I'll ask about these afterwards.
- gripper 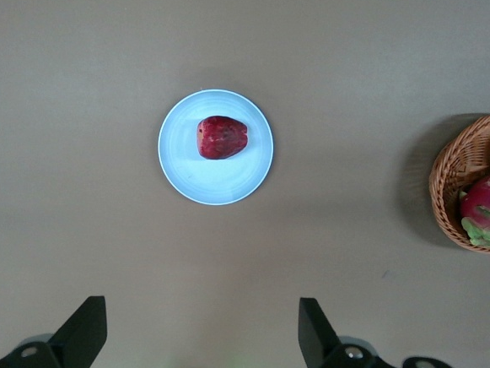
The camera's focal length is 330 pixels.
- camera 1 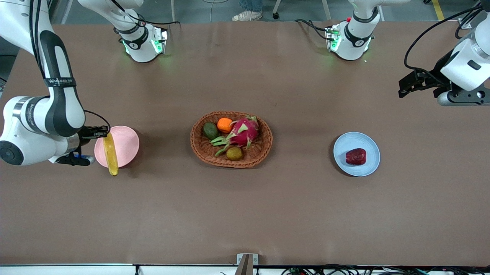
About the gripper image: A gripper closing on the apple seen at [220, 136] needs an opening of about 8.2 centimetres.
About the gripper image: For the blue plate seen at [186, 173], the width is 20.1 centimetres.
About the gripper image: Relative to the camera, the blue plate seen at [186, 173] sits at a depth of 59.3 centimetres.
